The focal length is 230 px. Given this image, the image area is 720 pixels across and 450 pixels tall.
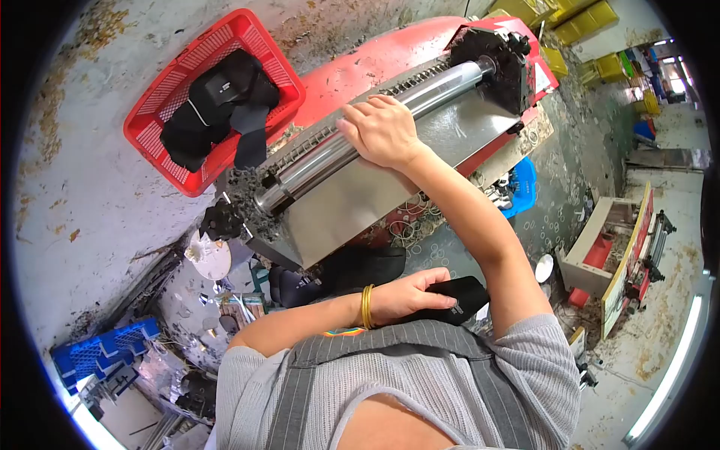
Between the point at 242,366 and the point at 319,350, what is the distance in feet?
0.360

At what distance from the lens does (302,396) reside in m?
0.157

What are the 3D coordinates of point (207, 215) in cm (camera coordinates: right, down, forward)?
(-17.1, -0.5, 20.5)

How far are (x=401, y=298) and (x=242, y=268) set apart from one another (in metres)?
1.308

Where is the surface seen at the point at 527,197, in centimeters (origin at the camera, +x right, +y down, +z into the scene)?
(97.1, -14.0, 115.2)

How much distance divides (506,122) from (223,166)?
0.621 metres

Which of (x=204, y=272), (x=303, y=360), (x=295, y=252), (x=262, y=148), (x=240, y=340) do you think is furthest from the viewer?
(x=204, y=272)

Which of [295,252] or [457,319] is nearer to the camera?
[457,319]

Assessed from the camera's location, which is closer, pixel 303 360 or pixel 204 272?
pixel 303 360

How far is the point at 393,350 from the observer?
0.713 ft

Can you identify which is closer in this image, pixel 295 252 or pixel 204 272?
pixel 295 252

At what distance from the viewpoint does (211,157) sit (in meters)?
0.500

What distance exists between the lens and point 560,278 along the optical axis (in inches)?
61.32

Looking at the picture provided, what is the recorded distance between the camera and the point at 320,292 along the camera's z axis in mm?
543

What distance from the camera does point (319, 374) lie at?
182 mm

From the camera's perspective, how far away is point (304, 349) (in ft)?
0.704

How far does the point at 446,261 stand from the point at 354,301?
1.203 meters

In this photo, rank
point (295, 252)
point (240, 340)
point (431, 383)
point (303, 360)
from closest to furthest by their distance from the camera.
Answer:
point (431, 383) → point (303, 360) → point (240, 340) → point (295, 252)

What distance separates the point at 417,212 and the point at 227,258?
0.889m

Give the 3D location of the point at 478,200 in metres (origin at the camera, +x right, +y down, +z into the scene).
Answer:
(0.147, -0.027, 0.281)

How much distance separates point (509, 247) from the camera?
0.257 m

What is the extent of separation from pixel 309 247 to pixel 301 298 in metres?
0.131

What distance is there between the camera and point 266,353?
0.245 meters
